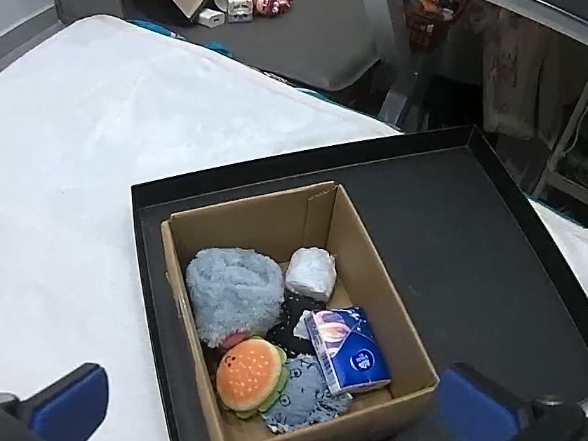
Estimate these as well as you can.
The answer for where the blue-grey cloth at 307,397 is vertically in the image relative to the shallow black tray at 514,267 is down.
To reach the shallow black tray at 514,267, the open cardboard box at 358,226 would have to move horizontally in the image, toward the right.
With respect to the burger plush at 248,376, the blue tissue pack is positioned to the right in the frame.
Vertical direction in the photo, the shallow black tray at 514,267 to the blue tissue pack: down.
